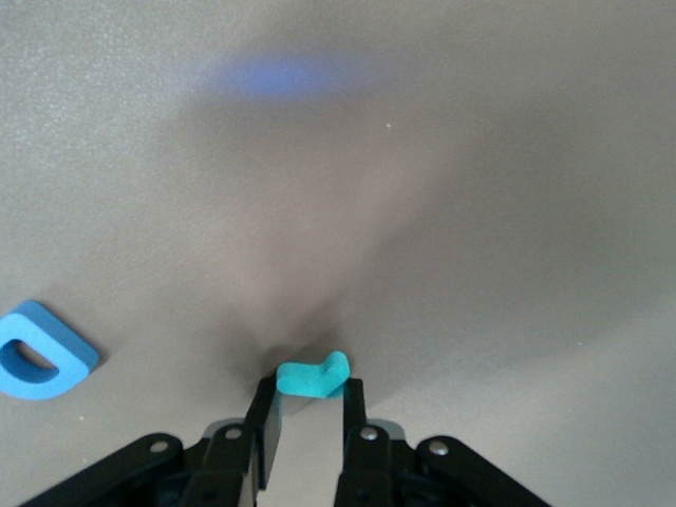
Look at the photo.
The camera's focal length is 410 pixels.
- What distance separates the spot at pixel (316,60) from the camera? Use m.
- 0.117 m
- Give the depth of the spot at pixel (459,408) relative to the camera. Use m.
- 0.174 m
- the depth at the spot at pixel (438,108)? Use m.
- 0.126 m
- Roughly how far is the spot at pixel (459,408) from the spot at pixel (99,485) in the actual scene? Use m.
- 0.134 m
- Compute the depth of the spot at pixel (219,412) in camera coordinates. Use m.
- 0.160 m
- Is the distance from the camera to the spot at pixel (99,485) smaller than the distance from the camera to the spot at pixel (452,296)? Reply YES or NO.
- YES
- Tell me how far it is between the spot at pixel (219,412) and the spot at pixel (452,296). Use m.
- 0.101 m
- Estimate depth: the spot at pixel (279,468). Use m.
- 0.175 m
